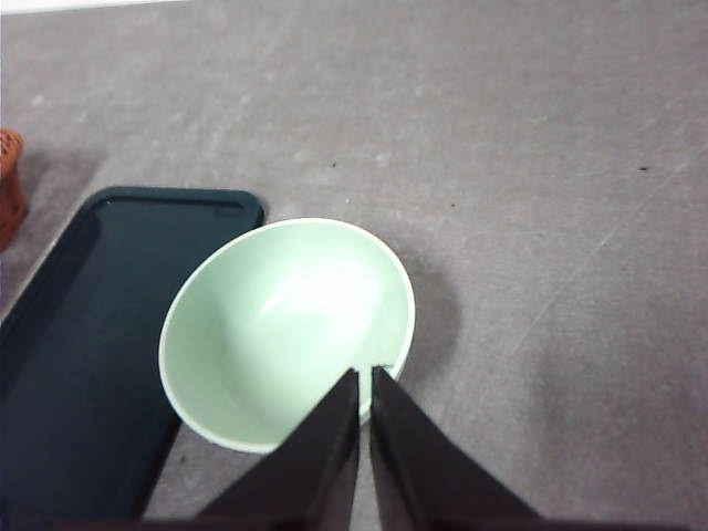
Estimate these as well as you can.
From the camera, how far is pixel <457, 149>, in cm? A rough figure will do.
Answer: roughly 39 centimetres
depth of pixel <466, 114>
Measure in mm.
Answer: roughly 415 millimetres
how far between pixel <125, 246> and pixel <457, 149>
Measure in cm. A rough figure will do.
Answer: roughly 27 centimetres
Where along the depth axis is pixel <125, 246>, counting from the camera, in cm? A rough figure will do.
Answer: roughly 39 centimetres
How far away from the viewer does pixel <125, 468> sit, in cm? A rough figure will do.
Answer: roughly 28 centimetres
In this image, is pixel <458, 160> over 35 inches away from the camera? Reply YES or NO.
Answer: NO
